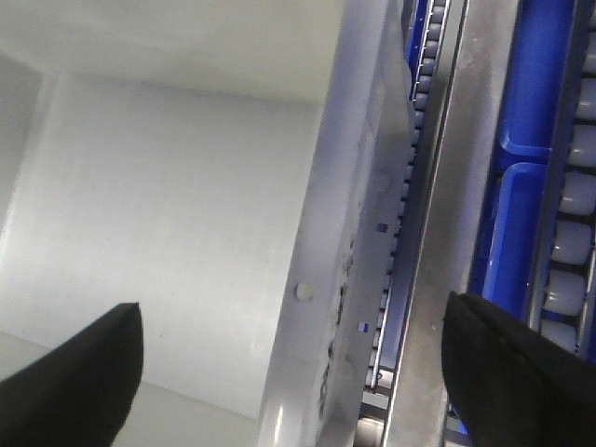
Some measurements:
(1) From where this photo was taken, how far away is the surface at (177, 345)?
Solution: approx. 0.381m
(2) Which is closer to where the photo was taken from, the surface at (117, 211) or the surface at (251, 368)?
Solution: the surface at (251, 368)
(3) How far is the surface at (224, 31) from me, looking through this camera?
Solution: approx. 0.287m
(4) Depth estimate for the surface at (344, 341), please.
Solution: approx. 0.310m
